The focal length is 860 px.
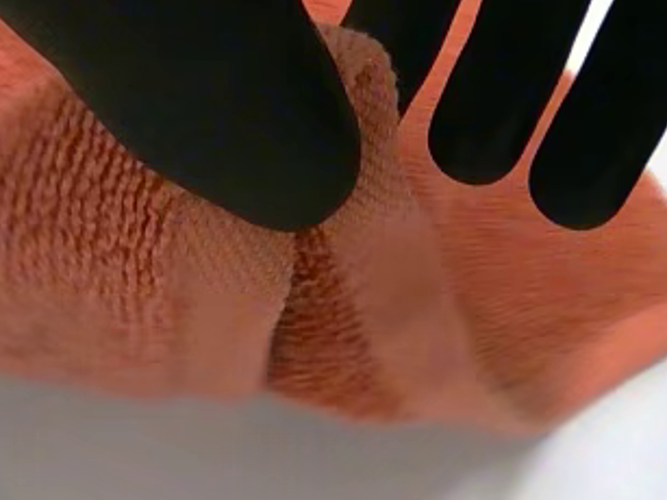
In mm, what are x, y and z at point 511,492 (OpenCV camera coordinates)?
(39, 54, 186)

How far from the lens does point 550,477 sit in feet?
0.633

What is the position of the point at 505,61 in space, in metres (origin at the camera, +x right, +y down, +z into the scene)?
(0.026, -0.029, 0.128)

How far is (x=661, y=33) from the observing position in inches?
4.70

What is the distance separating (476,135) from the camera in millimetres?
130

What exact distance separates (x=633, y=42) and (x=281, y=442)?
3.92 inches

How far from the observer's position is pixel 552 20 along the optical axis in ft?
0.417

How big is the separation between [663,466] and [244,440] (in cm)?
11.1

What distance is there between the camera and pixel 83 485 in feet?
0.494

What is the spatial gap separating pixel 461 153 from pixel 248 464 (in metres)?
0.073

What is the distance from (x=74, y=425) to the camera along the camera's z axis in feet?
0.511

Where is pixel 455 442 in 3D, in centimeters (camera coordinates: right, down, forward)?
(2.7, 4.3, 18.8)

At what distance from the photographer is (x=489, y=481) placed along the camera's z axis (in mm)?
186

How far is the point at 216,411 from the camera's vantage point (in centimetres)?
16.8

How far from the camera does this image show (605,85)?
0.122m
